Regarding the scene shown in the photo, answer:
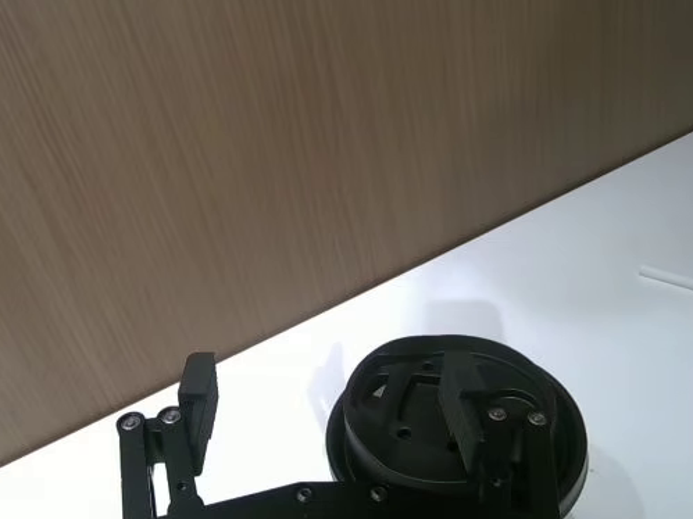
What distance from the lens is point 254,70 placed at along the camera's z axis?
1.156 ft

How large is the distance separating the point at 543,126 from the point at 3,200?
0.432m

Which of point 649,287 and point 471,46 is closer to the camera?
point 649,287

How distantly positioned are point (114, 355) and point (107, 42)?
0.682ft

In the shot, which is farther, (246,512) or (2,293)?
(2,293)

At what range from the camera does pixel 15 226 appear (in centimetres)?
31.4

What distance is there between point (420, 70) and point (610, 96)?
0.224 m

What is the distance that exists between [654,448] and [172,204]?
0.310 m

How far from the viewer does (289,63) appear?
36.3 centimetres

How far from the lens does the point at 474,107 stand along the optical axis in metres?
0.452

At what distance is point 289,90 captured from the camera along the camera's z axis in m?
0.369

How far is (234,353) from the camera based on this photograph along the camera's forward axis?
0.424 metres

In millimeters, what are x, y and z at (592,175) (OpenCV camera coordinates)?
(244, -84, 557)

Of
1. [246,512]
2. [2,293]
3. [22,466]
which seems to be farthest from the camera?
[22,466]

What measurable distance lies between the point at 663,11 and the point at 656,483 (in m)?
0.446

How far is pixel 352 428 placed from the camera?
0.187 metres

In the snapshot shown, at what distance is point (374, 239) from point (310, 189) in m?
0.076

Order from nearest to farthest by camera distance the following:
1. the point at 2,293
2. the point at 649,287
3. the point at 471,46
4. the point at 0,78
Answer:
the point at 0,78 < the point at 2,293 < the point at 649,287 < the point at 471,46

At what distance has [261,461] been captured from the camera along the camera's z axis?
0.322m

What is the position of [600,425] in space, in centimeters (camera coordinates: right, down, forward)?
(13.6, 8.9, 30.0)

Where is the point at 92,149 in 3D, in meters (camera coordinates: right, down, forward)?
(-0.154, -0.067, 0.321)

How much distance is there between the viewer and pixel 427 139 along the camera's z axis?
0.441 m
